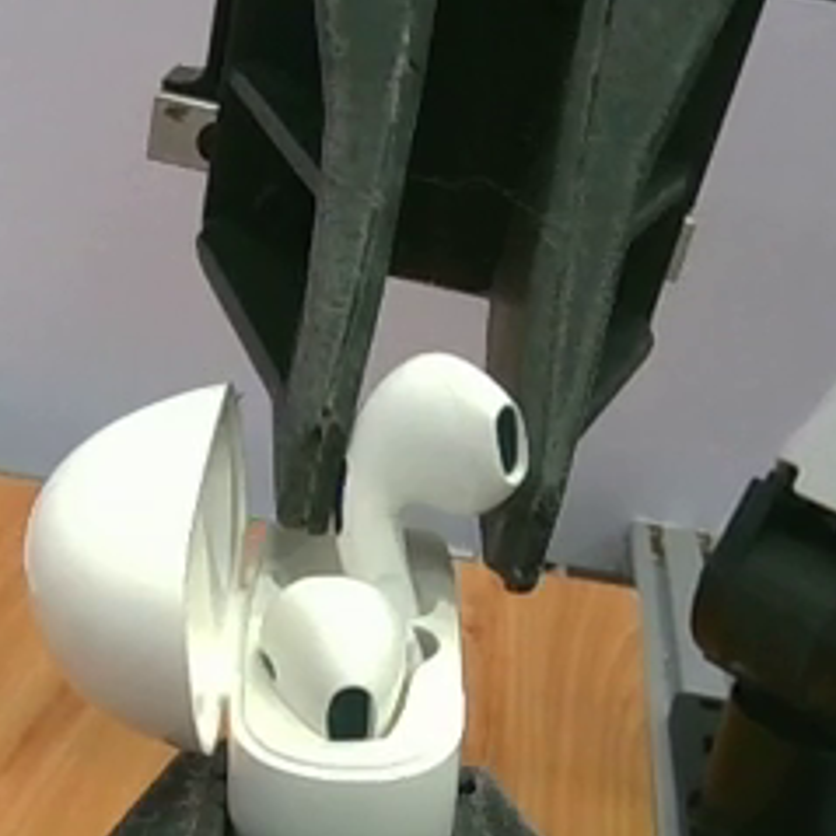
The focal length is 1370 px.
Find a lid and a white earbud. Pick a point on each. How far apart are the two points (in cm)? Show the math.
Lid: at (138, 519), depth ≈ 11.4 cm
White earbud: at (442, 424), depth ≈ 12.4 cm
Offset across the image ≈ 2.8 cm
Depth offset = 12.4 - 11.4 = 1.0 cm
Total distance = sqrt(offset across the image^2 + depth offset^2) = sqrt(2.8^2 + 1.0^2) = 3.0 cm
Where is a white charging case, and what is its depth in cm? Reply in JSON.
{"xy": [155, 589], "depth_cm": 11.1}
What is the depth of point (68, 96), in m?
0.77
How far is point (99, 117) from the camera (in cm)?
76.9
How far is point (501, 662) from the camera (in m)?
0.66
